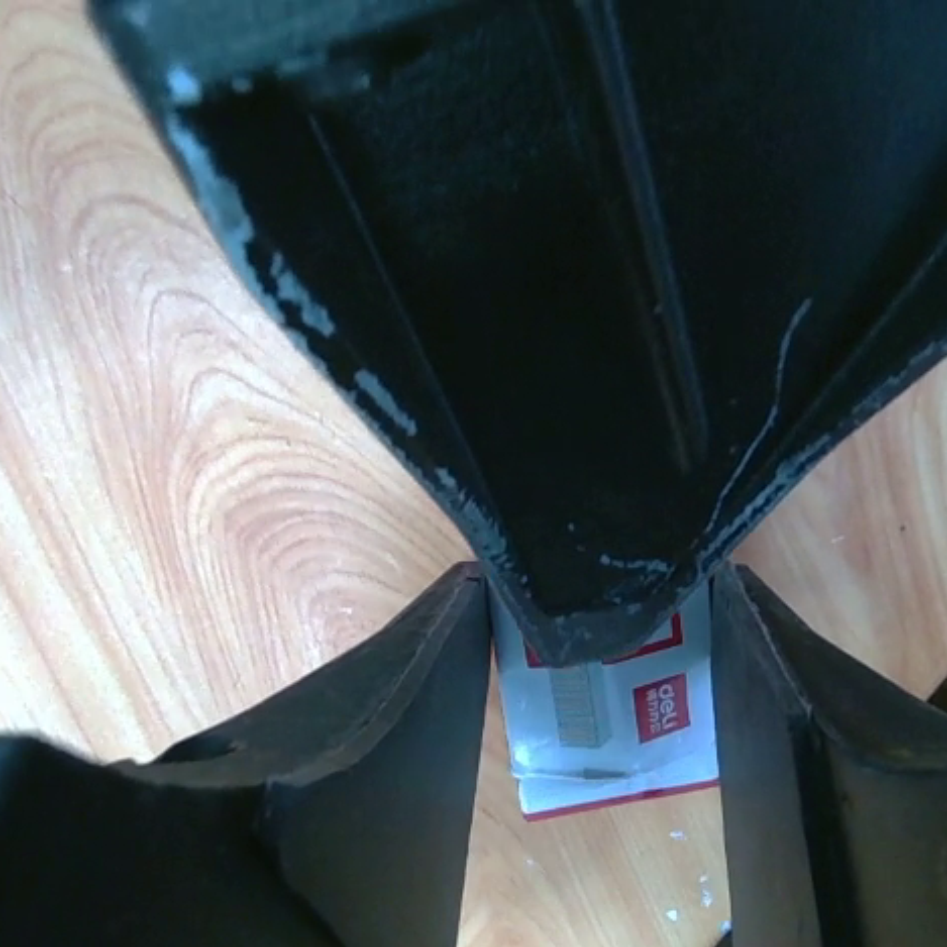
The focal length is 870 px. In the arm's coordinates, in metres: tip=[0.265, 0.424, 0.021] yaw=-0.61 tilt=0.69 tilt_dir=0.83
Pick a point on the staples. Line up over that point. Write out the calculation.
Staples: pixel (616, 729)
Where the gripper would land: (559, 577)
Offset right in the picture ≈ 0.008 m
Offset up in the picture ≈ -0.024 m
Picture right, in the arm's axes = (cos(yaw), sin(yaw)) = (cos(-0.61), sin(-0.61)) = (0.820, -0.573)
Picture up, in the arm's axes = (-sin(yaw), cos(yaw)) = (0.573, 0.820)
Move = offset right × picture right + offset up × picture up = 0.008 × (0.820, -0.573) + (-0.024) × (0.573, 0.820) = (-0.007, -0.024) m
New position = tip + move = (0.265, 0.424) + (-0.007, -0.024) = (0.258, 0.400) m
Distance to move = √((-0.007)² + (-0.024)²) = 0.025 m
Already lined up (within 0.02 m)? 0.025 ≥ 0.02, so no
